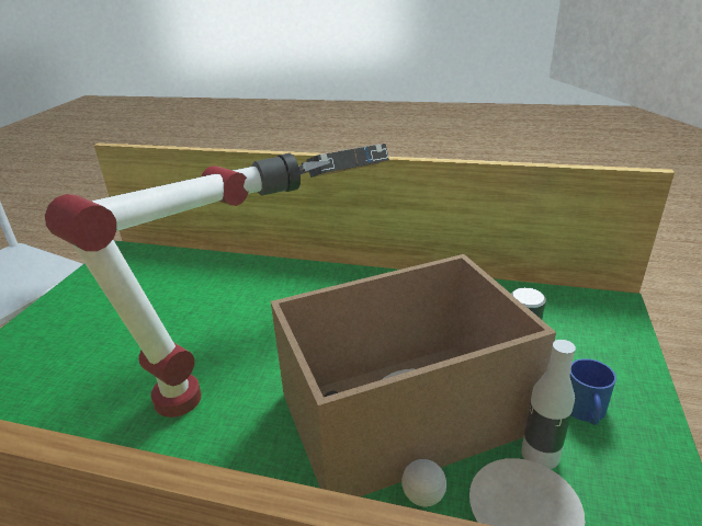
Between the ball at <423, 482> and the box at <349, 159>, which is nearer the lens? the ball
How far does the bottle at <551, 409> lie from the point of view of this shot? 795 millimetres
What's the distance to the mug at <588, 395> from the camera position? 914 millimetres
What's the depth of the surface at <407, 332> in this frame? 1050 millimetres
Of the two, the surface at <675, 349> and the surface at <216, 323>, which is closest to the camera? the surface at <216, 323>
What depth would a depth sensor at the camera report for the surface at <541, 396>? 801 millimetres
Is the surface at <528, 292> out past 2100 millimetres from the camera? no
